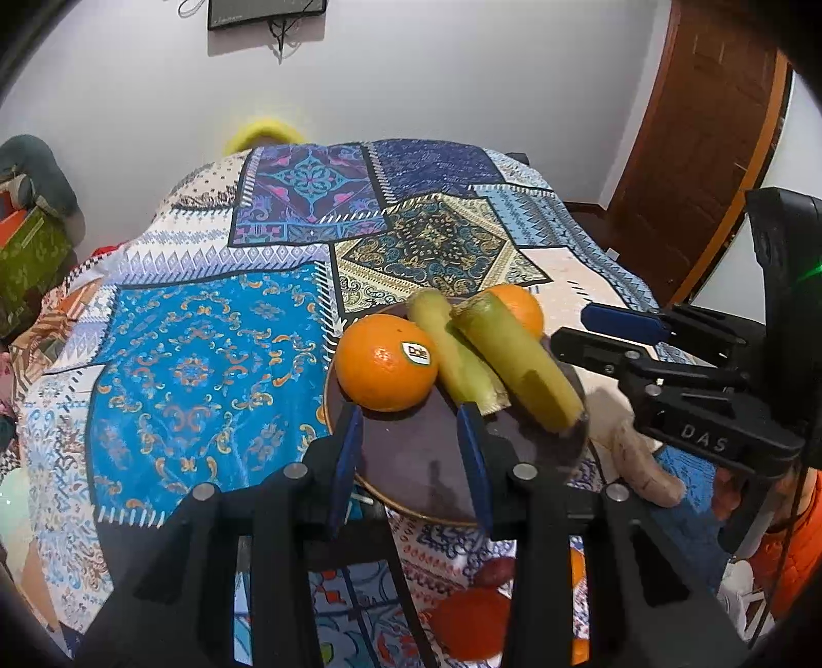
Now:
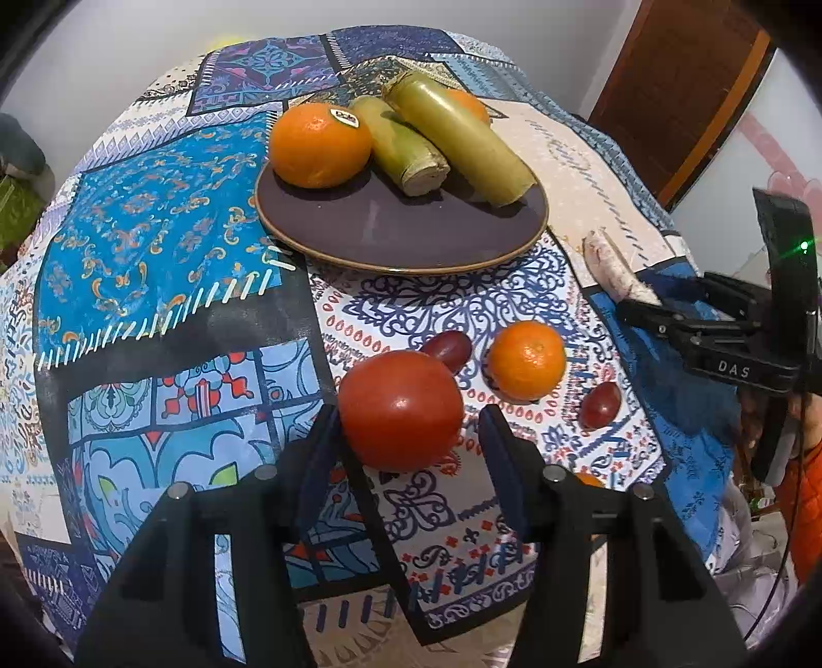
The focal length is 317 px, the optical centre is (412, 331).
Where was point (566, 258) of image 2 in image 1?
[597, 462]
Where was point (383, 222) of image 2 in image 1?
[447, 451]
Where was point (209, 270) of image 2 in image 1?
hidden
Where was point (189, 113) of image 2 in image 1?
[231, 243]
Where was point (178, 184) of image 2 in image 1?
[234, 363]
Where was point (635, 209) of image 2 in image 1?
hidden
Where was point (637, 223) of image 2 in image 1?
hidden
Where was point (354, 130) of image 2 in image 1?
[425, 367]
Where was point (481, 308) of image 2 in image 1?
hidden
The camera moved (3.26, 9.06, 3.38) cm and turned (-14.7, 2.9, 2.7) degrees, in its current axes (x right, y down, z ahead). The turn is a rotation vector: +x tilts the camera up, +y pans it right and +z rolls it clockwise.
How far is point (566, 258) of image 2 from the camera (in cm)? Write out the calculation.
Same point in image 1: (597, 462)
Lens distortion: too large to triangulate
Depth: about 19.6 cm
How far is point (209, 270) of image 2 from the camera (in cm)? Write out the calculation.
Same point in image 1: hidden, so can't triangulate
Depth: about 14.8 cm
